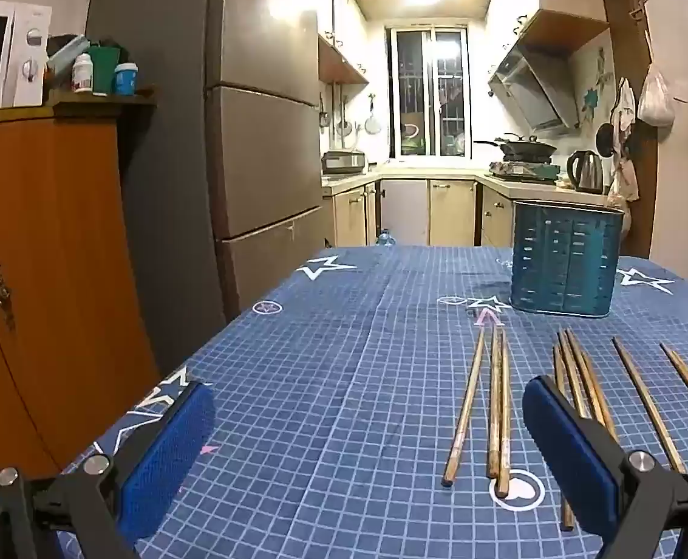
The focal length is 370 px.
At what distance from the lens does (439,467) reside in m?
0.219

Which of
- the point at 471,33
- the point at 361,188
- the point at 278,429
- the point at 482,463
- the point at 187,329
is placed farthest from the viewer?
the point at 471,33

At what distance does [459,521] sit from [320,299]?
0.393 m

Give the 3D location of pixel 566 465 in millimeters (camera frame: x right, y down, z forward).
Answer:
(55, 47, 73)

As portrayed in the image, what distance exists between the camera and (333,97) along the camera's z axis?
3190mm

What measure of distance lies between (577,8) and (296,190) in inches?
61.01

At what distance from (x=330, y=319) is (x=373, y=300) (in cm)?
8.1

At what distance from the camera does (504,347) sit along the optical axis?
1.167 ft

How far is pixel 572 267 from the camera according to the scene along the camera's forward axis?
0.404 metres

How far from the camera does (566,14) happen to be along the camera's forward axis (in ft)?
3.791

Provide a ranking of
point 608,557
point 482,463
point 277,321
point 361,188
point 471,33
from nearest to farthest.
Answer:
1. point 608,557
2. point 482,463
3. point 277,321
4. point 361,188
5. point 471,33

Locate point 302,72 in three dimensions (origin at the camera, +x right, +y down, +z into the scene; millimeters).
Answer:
(-139, -648, 1038)

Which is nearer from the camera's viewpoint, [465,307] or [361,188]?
[465,307]

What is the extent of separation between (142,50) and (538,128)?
255.7 centimetres

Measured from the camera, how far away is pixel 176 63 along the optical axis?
0.718 meters

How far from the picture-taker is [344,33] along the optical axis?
7.241ft

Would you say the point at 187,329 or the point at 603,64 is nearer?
the point at 187,329

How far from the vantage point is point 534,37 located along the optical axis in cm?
155.6

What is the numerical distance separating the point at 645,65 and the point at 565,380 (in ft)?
4.809

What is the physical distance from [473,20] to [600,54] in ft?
6.453

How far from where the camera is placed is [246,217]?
0.856m

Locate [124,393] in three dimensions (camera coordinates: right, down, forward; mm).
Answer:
(-539, 273, 767)

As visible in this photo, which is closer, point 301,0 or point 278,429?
point 278,429
